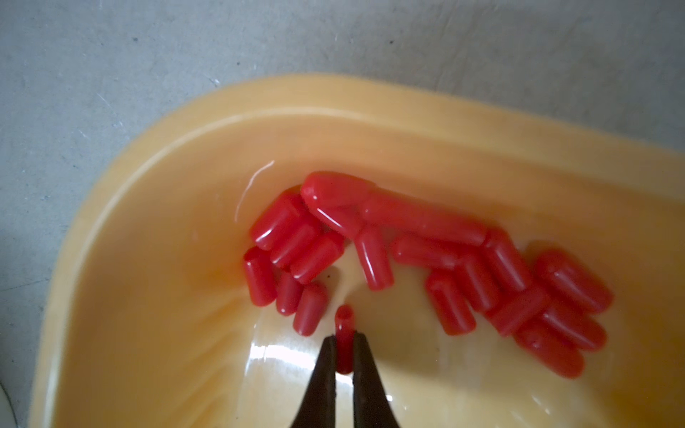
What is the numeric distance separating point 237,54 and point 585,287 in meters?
0.16

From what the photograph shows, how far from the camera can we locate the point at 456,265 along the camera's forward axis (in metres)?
0.09

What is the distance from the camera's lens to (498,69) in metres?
0.09

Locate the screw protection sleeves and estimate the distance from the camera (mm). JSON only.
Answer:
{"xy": [422, 219], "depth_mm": 87}

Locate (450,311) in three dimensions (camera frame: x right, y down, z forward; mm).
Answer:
(41, 34, 90)

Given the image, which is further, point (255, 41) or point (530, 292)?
point (255, 41)

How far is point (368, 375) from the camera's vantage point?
0.07 m

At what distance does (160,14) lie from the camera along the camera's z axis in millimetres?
109

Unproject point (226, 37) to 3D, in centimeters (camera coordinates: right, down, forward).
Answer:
(-5.1, -7.2, 10.6)

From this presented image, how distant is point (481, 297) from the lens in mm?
87

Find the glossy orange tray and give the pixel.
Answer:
(149, 230)

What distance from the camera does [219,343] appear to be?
9.4cm

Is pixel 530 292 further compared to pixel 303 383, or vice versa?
pixel 303 383

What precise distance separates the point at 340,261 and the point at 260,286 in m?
0.03

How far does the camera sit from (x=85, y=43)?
0.12 m

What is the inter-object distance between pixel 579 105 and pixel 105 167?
0.681 feet

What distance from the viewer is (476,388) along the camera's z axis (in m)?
0.10

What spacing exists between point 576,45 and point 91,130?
212mm
